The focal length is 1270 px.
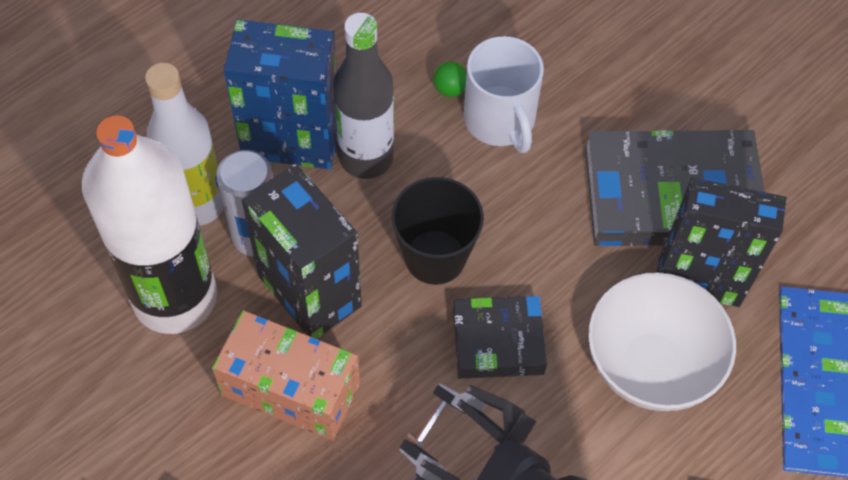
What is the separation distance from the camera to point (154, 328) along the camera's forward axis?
1290mm

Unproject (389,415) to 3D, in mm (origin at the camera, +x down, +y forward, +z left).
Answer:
(173, 1258, 34)

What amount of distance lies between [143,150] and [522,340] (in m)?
0.427

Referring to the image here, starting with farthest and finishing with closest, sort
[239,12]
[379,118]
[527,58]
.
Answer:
[239,12] → [527,58] → [379,118]

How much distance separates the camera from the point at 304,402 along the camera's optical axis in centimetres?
118.5

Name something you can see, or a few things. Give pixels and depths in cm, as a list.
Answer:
- bowl (661, 342): 129.6 cm
- bottle (149, 228): 110.3 cm

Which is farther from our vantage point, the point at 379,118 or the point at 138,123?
the point at 138,123

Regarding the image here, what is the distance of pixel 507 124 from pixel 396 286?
214mm

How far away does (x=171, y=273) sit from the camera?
1.185 metres

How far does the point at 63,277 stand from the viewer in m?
1.322

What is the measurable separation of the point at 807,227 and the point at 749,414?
23.0 cm

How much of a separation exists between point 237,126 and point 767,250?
552 millimetres

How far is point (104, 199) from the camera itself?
3.544 ft

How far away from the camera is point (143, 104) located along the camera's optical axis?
142.4cm

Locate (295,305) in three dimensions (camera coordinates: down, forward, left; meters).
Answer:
(0.065, 1.259, 0.127)

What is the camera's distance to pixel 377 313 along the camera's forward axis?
131.0 cm

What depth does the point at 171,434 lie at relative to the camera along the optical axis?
124.5cm

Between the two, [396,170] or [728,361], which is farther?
[396,170]
